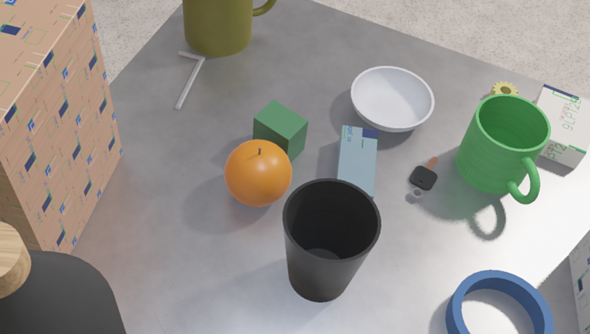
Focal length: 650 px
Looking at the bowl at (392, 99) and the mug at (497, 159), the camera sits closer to the mug.
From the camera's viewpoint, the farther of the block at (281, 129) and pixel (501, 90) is pixel (501, 90).
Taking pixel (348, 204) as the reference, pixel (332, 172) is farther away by 11.8 cm.
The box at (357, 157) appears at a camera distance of 68.0 cm.
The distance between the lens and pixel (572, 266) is 64.9 cm.
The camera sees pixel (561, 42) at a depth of 186.8 cm.
